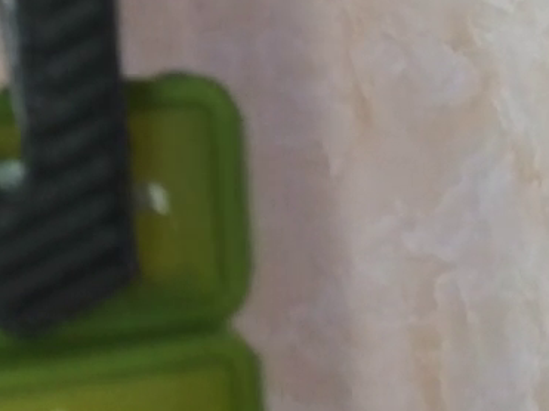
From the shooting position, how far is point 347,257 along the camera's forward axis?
23.8 centimetres

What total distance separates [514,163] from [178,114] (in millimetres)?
222

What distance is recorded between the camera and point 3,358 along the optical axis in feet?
0.26

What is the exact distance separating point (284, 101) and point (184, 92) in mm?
162

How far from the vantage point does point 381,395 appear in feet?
0.77

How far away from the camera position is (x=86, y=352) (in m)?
0.08

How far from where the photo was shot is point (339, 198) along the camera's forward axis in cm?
24.2

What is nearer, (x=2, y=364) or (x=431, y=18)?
(x=2, y=364)

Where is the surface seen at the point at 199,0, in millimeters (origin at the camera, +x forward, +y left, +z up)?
(235, 24, 65)

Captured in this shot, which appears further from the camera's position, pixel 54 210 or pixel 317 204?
pixel 317 204

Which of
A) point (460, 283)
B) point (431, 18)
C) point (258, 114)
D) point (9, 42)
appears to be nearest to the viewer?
point (9, 42)

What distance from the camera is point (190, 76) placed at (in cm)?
8.0

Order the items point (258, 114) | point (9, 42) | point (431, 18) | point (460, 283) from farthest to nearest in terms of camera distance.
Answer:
point (431, 18), point (460, 283), point (258, 114), point (9, 42)

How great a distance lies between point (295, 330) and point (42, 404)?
0.495ft

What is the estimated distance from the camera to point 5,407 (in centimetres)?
7.8

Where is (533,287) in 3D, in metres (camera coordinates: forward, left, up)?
(0.270, -0.094, -0.030)

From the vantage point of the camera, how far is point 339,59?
25.3 centimetres

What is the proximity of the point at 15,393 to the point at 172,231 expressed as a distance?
2.5cm

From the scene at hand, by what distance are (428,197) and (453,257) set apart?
0.02 metres

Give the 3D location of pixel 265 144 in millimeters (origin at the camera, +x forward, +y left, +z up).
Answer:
(234, 3, 19)

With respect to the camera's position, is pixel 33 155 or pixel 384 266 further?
pixel 384 266

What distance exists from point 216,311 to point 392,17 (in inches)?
8.11

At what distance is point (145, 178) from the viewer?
80 millimetres
